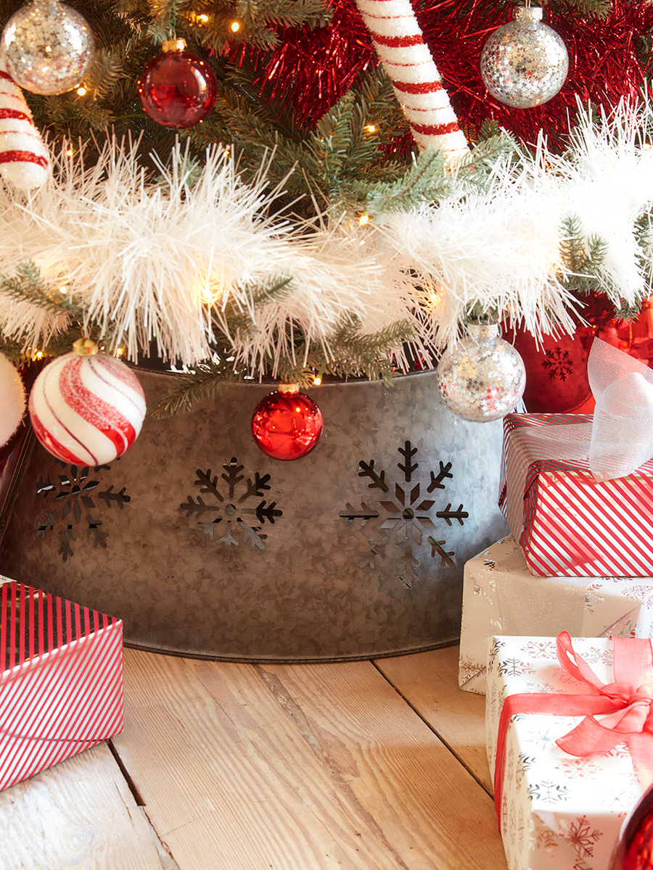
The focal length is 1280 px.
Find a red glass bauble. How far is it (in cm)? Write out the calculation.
Position in the image: (177, 88)
Edges: (144, 68), (210, 110)
Apparent size = sqrt((210 - 144)^2 + (110 - 68)^2) = 78 px
Real size ≈ 6.3 cm
Depth = focal length * real size / apparent size = 1280 * 6.3 / 78 = 103.4 cm
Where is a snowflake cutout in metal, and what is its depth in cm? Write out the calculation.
Position in the image: (405, 516)
Edges: (400, 448), (408, 587)
Apparent size = sqrt((408 - 400)^2 + (587 - 448)^2) = 139 px
Real size ≈ 14.2 cm
Depth = focal length * real size / apparent size = 1280 * 14.2 / 139 = 130.8 cm
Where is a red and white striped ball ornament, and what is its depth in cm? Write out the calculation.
Position in the image: (86, 406)
Edges: (82, 338), (91, 465)
Apparent size = sqrt((91 - 82)^2 + (465 - 338)^2) = 127 px
Real size ≈ 10.1 cm
Depth = focal length * real size / apparent size = 1280 * 10.1 / 127 = 101.8 cm
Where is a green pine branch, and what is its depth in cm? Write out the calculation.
Position in the image: (196, 387)
Edges: (152, 414), (232, 365)
Apparent size = sqrt((232 - 152)^2 + (414 - 365)^2) = 94 px
Real size ≈ 8.3 cm
Depth = focal length * real size / apparent size = 1280 * 8.3 / 94 = 113.0 cm
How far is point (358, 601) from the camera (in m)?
1.307
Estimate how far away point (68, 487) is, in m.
1.320
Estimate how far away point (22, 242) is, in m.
1.080
